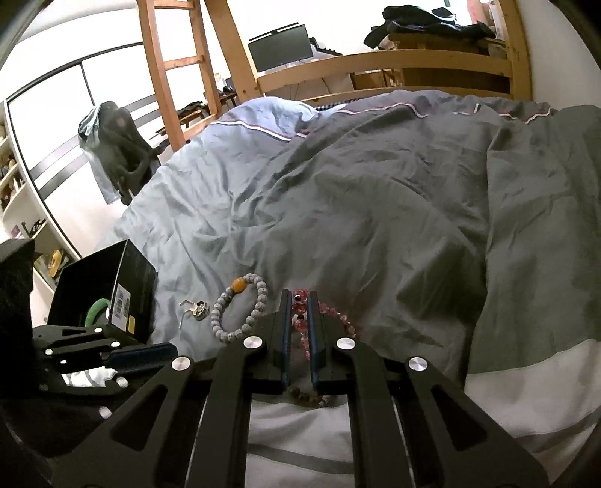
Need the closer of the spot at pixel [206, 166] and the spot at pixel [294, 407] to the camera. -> The spot at pixel [294, 407] is nearer.
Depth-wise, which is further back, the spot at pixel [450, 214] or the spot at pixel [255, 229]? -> The spot at pixel [255, 229] is further away.
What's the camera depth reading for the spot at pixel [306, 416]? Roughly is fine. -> Close to 12 centimeters.
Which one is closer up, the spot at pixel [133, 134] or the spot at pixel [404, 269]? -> The spot at pixel [404, 269] sits closer.
